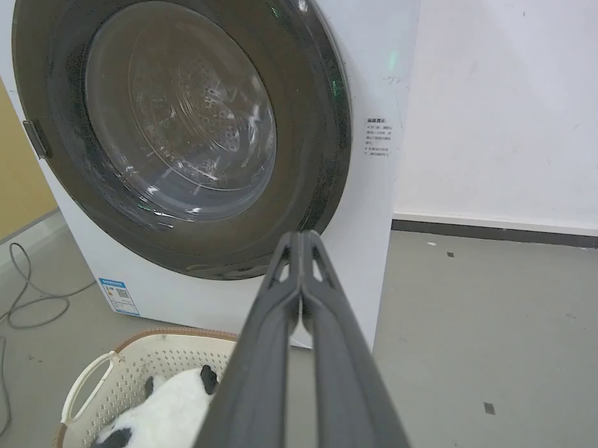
The photo places the surface at (98, 335) at a depth of 74 cm.
Of the surface at (306, 78) and the surface at (550, 45), the one farther from the camera is the surface at (550, 45).
The additional distance from the camera to the surface at (72, 245), beyond the surface at (586, 355), is 43 cm.
